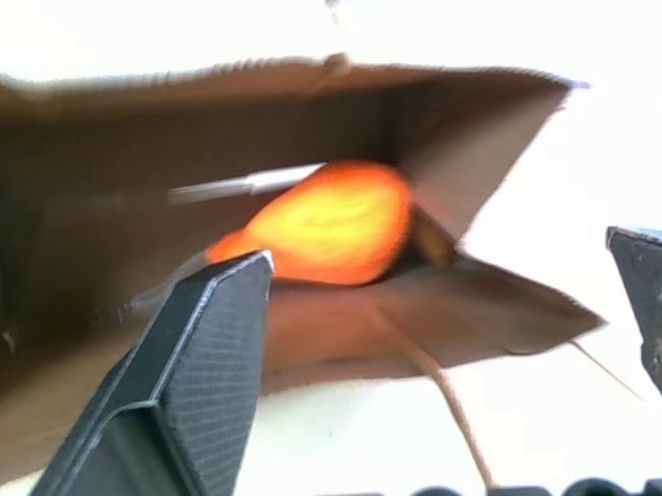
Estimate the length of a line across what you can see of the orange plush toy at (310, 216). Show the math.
Physical size ≈ 4.4 cm
Endpoints: (308, 282), (312, 174)
Size in the image = sqrt((312 - 308)^2 + (282 - 174)^2) = 108 px
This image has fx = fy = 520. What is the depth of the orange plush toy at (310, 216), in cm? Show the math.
Distance from the camera = focal length * physical size / size in the image = 520 * 4.4 / 108 = 21.2 cm
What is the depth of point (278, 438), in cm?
19.6
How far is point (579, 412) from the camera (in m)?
0.222
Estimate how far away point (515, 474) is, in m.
0.197
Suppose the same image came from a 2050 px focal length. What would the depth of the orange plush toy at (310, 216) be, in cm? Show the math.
Distance from the camera = focal length * physical size / size in the image = 2050 * 4.4 / 108 = 83.5 cm
